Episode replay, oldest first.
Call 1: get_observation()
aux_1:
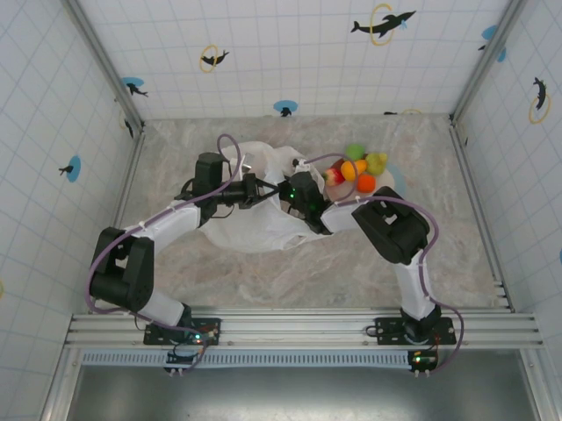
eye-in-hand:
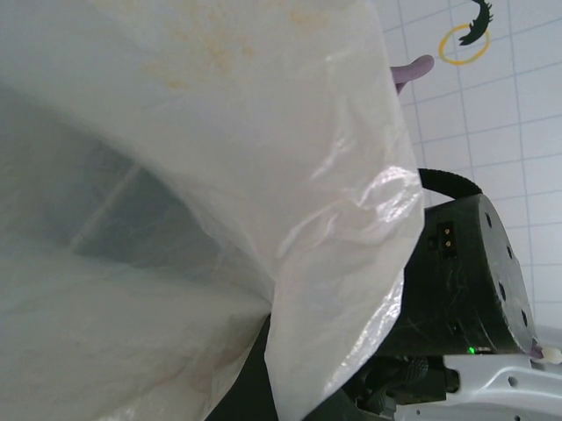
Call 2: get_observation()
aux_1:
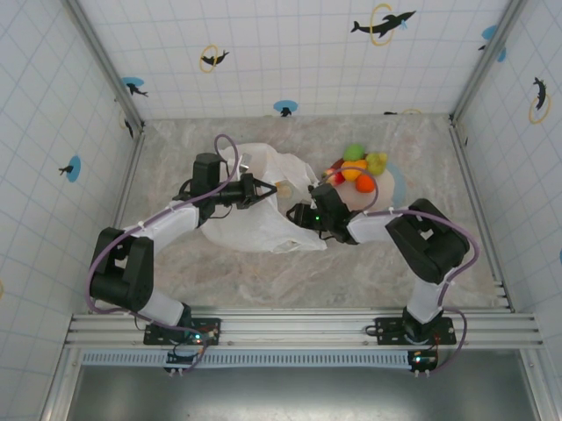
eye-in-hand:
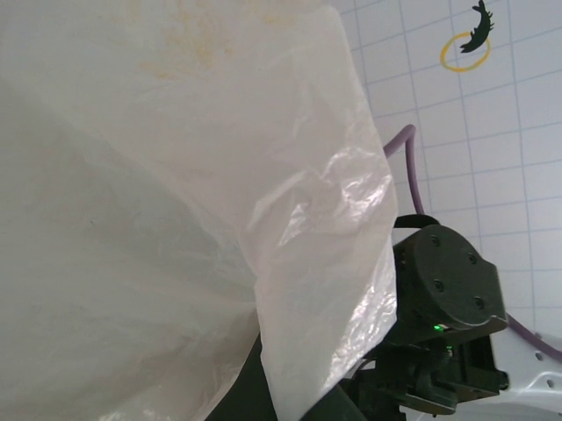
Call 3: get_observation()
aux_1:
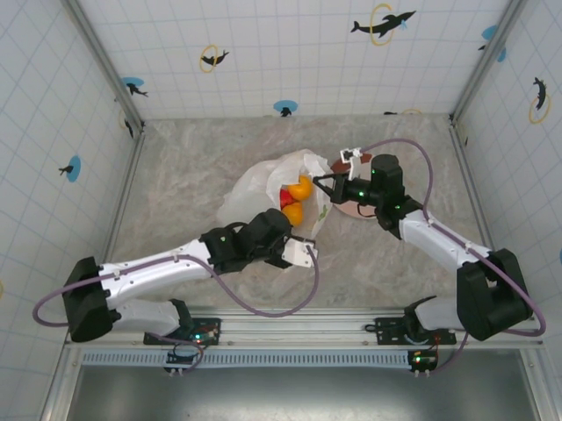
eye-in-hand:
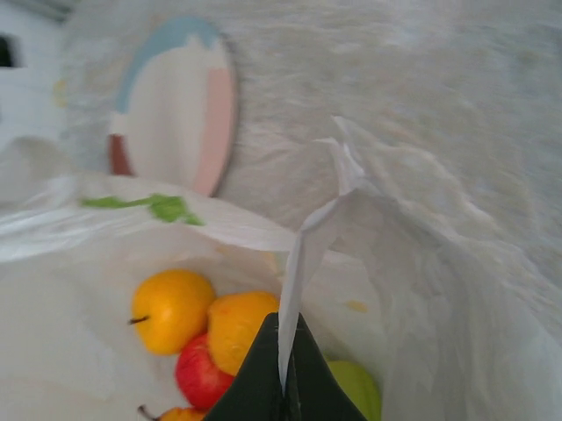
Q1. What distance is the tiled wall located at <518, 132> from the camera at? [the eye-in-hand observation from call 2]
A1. Maybe 61.6cm.

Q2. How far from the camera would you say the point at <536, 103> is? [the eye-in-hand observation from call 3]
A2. The camera is 18.8cm from the point at <536, 103>.

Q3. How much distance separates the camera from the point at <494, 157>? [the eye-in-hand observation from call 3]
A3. Maybe 19.9cm.

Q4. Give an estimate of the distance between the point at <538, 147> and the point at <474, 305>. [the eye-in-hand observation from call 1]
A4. approx 65.9cm

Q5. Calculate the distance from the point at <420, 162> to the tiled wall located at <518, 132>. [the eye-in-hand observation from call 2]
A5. That's roughly 17.1cm.

